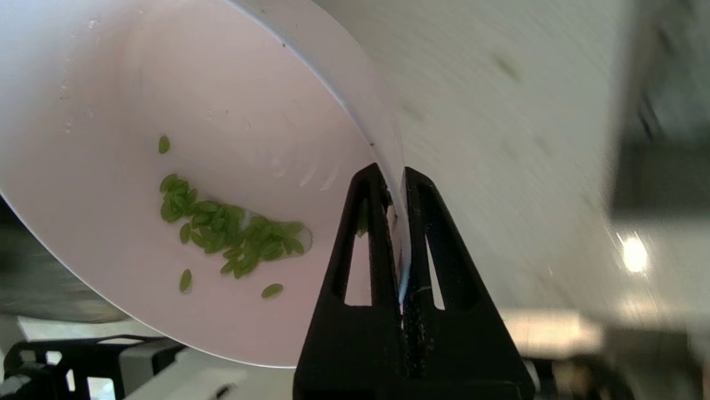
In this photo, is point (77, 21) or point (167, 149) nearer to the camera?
point (77, 21)

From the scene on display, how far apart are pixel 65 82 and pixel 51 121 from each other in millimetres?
15

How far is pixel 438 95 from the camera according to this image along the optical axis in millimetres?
367

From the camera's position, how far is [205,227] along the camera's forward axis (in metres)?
0.174

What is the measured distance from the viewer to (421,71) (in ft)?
1.187

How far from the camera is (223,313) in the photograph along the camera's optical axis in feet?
0.537

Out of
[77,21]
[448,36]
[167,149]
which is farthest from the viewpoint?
[448,36]

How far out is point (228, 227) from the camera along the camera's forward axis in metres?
0.175

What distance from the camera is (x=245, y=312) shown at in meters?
0.165

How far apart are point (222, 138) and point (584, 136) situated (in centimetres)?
31.0

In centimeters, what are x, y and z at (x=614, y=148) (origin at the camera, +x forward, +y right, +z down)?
(35.2, 21.8, -4.3)

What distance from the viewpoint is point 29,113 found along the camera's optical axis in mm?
138

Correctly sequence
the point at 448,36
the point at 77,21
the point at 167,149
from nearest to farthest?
the point at 77,21, the point at 167,149, the point at 448,36

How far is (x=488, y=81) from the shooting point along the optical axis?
0.354m

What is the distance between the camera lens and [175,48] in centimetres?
14.9

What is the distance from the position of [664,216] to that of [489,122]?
0.557 feet

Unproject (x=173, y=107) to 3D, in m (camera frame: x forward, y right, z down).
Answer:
(0.161, -0.070, -0.036)

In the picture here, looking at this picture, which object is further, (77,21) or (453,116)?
(453,116)

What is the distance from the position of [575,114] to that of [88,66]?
1.128 ft

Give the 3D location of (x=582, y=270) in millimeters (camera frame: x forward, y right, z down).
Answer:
(386, 210, 65)

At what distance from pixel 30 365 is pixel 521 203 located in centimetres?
61.3

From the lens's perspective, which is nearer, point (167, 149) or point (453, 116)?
point (167, 149)

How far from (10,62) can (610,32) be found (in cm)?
37.1
